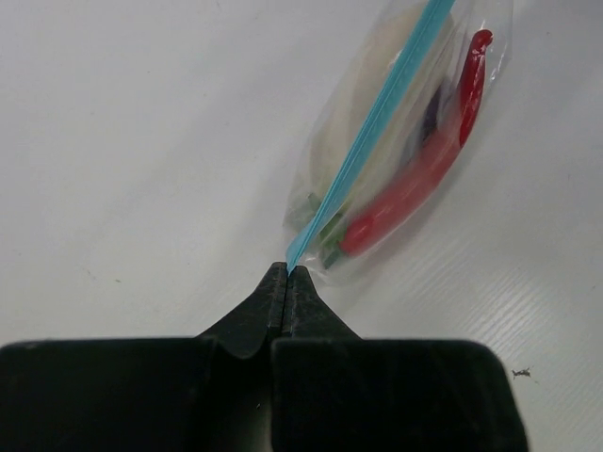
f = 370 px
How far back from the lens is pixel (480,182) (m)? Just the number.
0.301
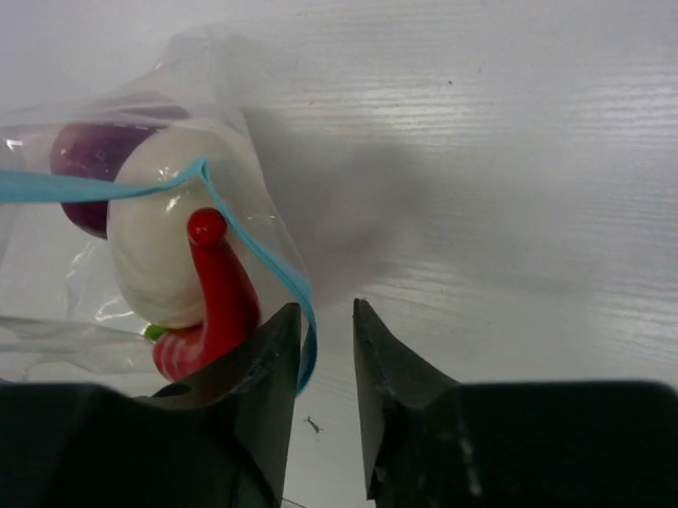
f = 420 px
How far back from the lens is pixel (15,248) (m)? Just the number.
0.356
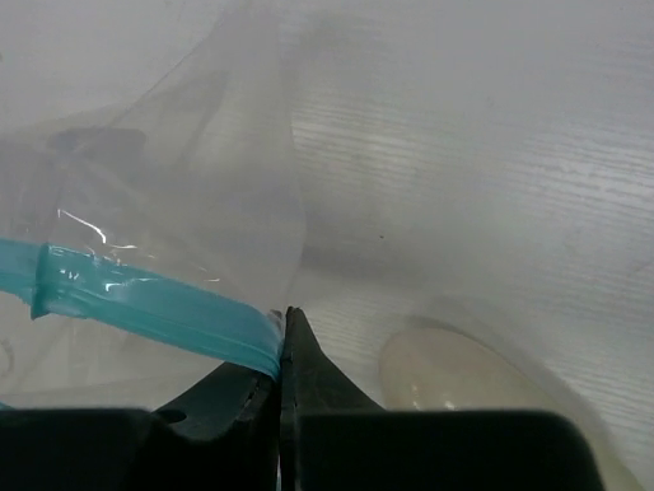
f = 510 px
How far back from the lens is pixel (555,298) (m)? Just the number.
0.222
